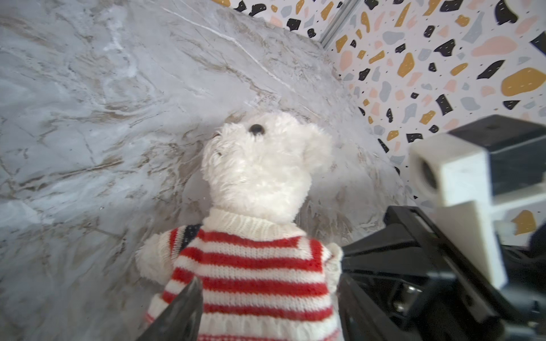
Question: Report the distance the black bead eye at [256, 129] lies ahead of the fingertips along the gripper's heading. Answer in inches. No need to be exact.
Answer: About 5 in.

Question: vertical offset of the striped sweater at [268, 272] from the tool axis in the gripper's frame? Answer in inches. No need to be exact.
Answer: Down 1 in.

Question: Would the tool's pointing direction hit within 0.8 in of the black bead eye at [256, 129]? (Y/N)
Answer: N.

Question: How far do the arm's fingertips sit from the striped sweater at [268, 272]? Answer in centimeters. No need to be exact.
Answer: About 4 cm.

